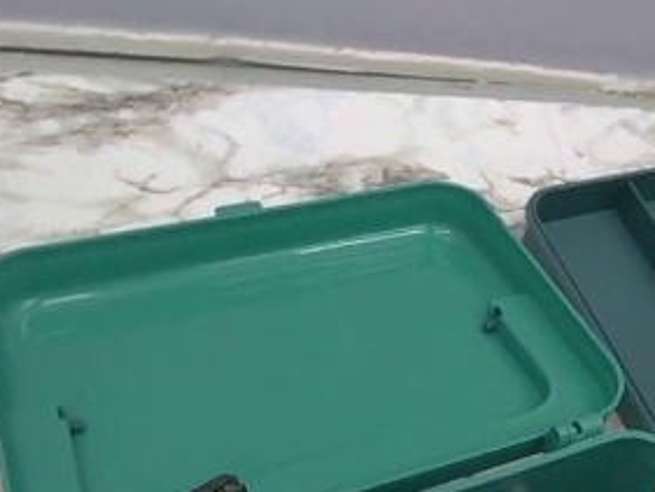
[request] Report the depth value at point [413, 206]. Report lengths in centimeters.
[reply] 42.5 centimeters
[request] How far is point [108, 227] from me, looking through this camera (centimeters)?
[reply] 50.5 centimeters
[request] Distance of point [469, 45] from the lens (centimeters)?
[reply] 62.5 centimeters
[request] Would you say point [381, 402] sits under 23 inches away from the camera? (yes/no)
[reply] Yes
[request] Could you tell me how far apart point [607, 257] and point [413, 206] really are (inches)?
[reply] 6.3 inches
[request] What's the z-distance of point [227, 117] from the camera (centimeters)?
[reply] 56.8 centimeters
